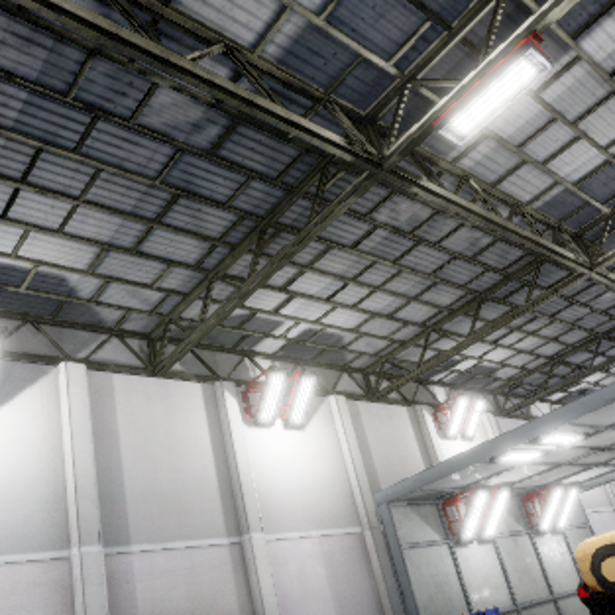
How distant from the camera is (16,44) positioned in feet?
27.7

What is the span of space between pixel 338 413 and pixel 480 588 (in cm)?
595

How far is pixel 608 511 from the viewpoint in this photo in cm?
2633

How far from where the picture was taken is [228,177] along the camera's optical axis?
37.4 ft

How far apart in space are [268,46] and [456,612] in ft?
41.6

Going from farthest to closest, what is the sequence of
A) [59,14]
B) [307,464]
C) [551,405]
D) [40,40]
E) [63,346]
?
[551,405] > [307,464] > [63,346] > [40,40] > [59,14]

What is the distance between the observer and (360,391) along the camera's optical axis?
64.2 feet

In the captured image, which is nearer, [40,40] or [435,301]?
[40,40]

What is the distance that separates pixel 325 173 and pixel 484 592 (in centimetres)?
1114

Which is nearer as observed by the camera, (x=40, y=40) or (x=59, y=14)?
(x=59, y=14)

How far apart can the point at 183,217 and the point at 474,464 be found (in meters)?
7.98

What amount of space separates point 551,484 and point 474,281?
648 centimetres

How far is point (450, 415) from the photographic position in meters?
21.1

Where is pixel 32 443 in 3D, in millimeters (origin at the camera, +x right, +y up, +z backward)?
(-5325, -2677, -12031)

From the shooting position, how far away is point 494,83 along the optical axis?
877 cm

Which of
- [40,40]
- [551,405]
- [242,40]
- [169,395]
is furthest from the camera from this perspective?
[551,405]

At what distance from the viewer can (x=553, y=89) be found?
37.3ft

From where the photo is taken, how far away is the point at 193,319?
15201mm

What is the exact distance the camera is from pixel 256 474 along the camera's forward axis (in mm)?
15125

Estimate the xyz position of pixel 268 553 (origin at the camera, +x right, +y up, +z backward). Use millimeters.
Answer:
(-906, -5748, -14121)

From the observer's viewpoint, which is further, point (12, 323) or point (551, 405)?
point (551, 405)

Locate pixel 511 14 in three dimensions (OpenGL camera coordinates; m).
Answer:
(3.06, 4.31, -9.83)

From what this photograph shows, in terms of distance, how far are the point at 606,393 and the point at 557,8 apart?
657 cm
